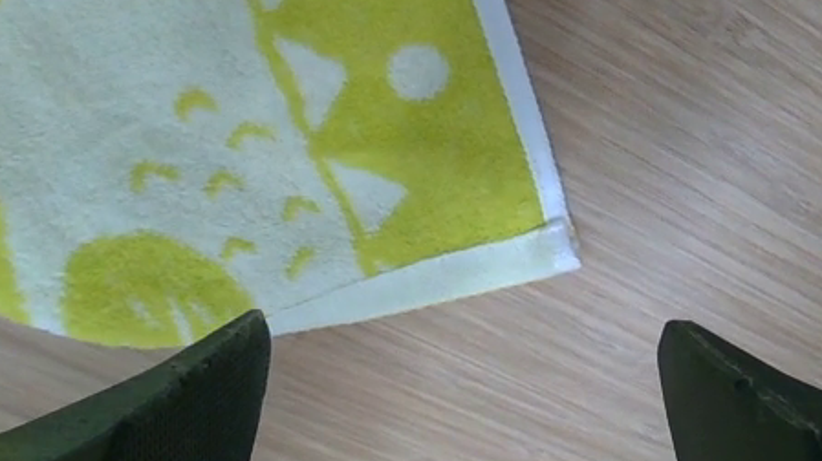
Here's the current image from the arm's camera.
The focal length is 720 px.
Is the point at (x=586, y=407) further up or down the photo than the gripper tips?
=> down
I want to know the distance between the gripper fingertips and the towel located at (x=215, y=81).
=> 90 millimeters
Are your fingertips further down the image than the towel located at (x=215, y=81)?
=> yes
